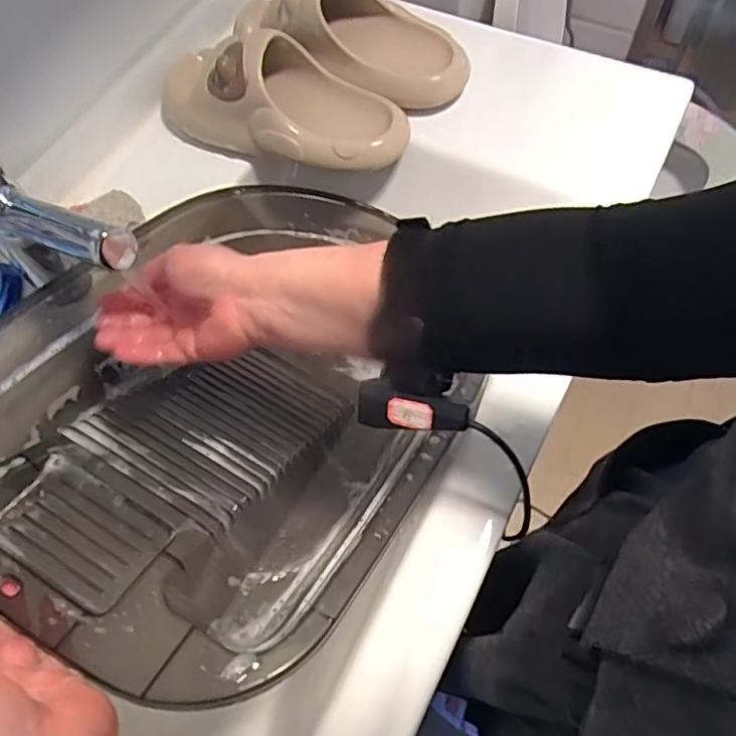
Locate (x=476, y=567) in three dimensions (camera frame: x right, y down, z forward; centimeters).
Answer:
(7.9, 14.6, 44.4)

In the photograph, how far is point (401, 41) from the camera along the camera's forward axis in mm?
638

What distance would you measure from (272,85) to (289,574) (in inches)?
18.15

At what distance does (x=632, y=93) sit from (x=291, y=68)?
1.209ft

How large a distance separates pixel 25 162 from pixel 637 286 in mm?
705

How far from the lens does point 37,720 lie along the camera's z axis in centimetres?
25.2

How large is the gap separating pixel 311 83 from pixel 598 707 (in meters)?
0.596

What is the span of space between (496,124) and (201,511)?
60.1cm

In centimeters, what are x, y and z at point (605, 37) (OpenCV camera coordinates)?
(61.5, -85.4, 157.1)

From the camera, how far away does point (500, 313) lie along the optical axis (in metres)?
0.326

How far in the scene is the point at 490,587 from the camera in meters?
0.448

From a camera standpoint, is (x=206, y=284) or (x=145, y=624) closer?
(x=145, y=624)

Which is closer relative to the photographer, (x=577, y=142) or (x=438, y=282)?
(x=438, y=282)

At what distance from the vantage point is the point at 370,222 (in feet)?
2.112

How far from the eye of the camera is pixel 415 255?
1.125ft

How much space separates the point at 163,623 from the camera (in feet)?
1.120

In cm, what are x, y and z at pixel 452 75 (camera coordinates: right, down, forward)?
(8.8, -30.4, 63.3)

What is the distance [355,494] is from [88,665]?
25.5cm

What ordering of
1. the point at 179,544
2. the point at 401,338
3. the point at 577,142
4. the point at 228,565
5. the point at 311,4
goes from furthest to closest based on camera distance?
the point at 577,142 → the point at 311,4 → the point at 228,565 → the point at 179,544 → the point at 401,338

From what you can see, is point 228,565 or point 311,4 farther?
point 311,4

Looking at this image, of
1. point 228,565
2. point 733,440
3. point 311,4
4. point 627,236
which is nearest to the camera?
point 733,440

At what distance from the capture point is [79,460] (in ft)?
1.347

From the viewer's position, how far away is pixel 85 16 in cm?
64.2
